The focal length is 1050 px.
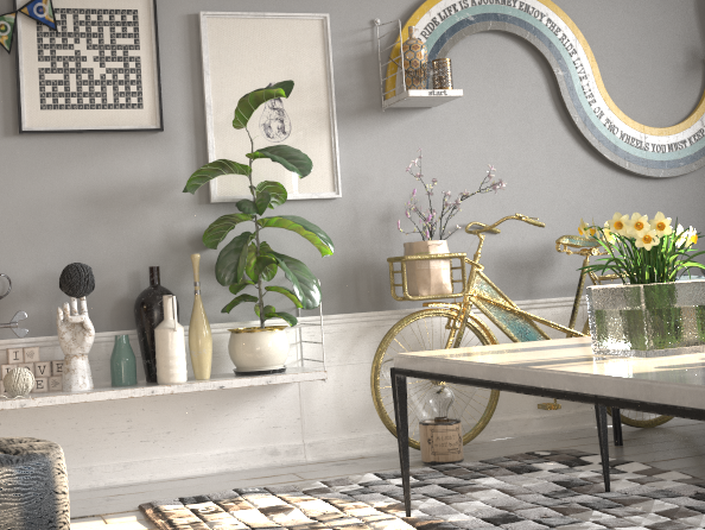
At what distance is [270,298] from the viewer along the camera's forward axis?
14.4 feet

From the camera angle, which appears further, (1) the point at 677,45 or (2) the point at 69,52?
(1) the point at 677,45

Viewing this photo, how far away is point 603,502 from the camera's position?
3.28 metres

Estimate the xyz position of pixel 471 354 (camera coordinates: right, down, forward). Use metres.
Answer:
(0.33, 0.25, 2.99)

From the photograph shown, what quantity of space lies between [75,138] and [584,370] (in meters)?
2.49

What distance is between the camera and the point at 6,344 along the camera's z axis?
13.0ft

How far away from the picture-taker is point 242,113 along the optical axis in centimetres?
414

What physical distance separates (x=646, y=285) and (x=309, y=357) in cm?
213

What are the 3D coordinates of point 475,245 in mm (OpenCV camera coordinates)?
(547, -90, 4765)

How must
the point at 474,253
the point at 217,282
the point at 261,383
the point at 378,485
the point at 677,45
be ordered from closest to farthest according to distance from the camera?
the point at 378,485 → the point at 261,383 → the point at 217,282 → the point at 474,253 → the point at 677,45

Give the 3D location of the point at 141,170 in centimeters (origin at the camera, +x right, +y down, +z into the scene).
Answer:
(-86, -38, 421)

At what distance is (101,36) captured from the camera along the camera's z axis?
4150 millimetres

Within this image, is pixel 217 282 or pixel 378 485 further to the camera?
pixel 217 282

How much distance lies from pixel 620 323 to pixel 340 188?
81.5 inches

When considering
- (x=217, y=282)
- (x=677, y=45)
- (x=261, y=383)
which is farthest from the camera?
(x=677, y=45)

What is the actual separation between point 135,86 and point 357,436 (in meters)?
1.74

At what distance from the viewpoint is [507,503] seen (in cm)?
335

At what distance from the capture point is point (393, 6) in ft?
15.3

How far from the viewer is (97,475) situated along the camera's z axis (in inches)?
161

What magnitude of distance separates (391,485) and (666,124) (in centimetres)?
248

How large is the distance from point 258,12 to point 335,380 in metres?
1.60

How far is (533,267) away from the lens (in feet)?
16.0

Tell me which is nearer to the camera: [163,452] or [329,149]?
[163,452]
